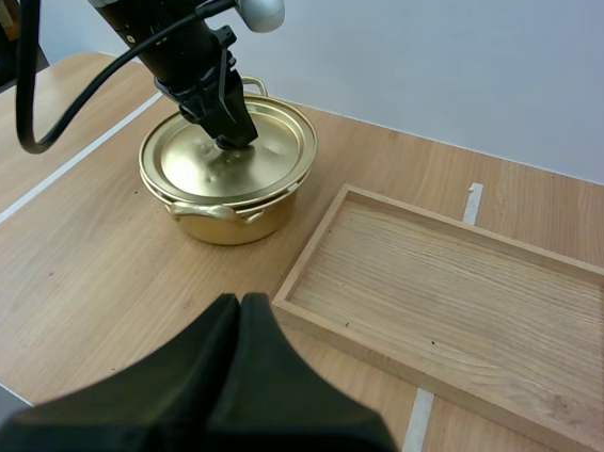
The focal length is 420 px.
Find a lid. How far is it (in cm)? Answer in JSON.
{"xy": [183, 163], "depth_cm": 38.4}
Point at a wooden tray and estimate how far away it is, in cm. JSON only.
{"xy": [505, 326], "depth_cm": 33.6}
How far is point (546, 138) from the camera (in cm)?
45.7
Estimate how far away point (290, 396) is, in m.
0.063
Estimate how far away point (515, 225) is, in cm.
42.3
